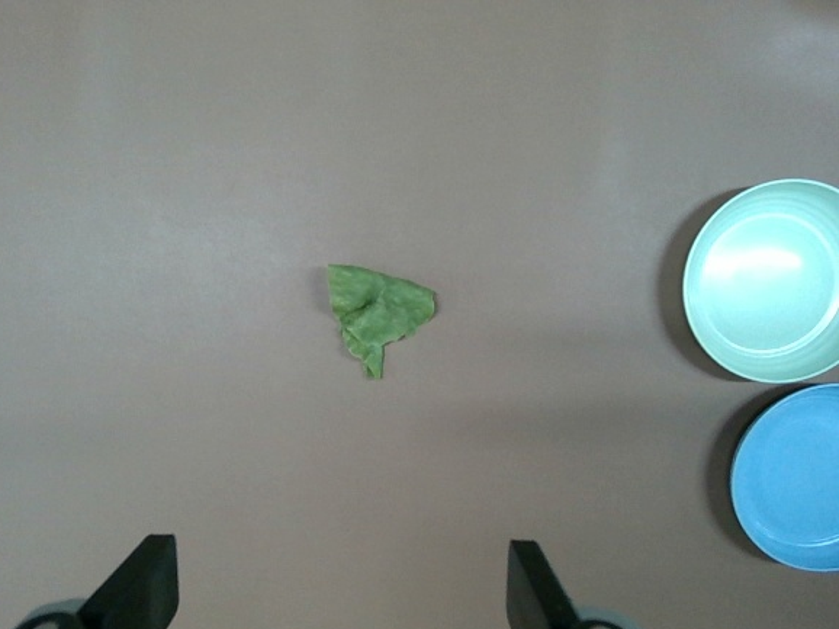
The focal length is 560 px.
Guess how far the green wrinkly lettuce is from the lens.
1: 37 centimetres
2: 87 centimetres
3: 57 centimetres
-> 3: 57 centimetres
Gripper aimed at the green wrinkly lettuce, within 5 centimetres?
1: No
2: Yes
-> 1: No
